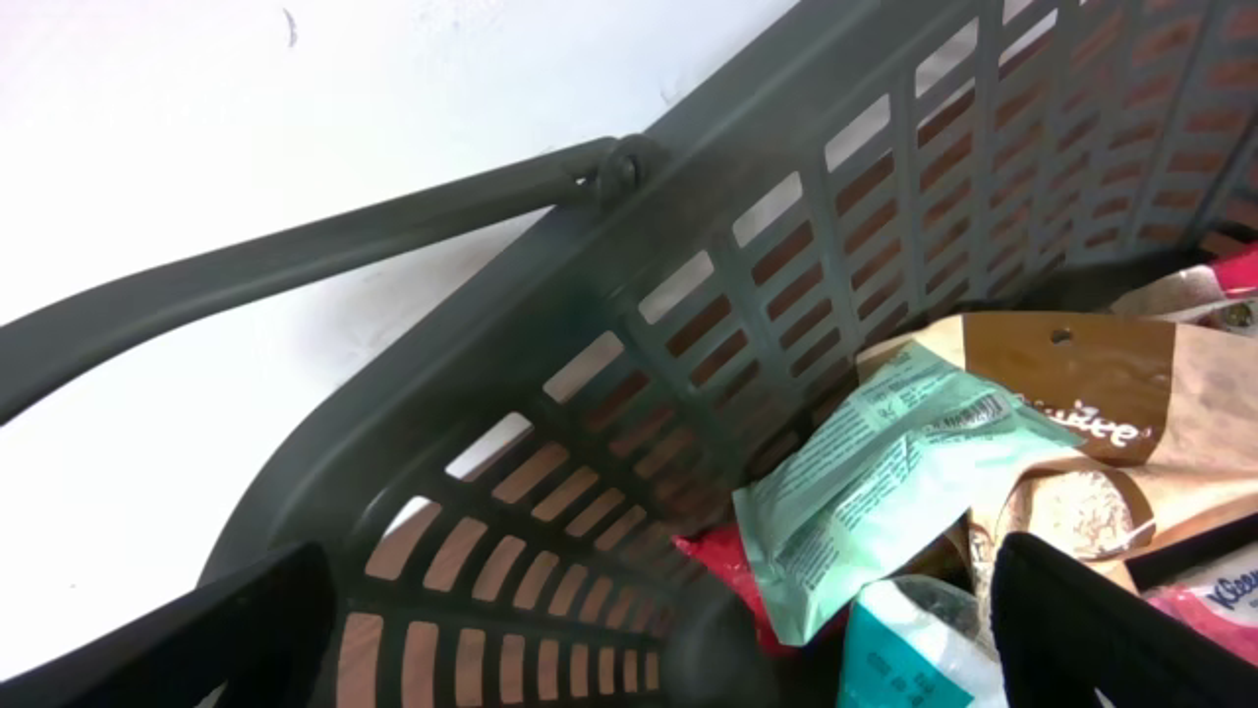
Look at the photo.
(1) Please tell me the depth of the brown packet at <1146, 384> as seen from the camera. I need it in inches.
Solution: roughly 9.2 in
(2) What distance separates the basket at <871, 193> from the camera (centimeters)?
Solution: roughly 20.9 cm
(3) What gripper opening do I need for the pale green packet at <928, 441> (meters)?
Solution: roughly 0.057 m
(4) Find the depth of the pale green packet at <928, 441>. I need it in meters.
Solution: roughly 0.234 m
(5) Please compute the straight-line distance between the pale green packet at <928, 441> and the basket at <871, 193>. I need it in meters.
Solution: roughly 0.093 m
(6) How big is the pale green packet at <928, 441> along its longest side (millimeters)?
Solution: roughly 116 mm
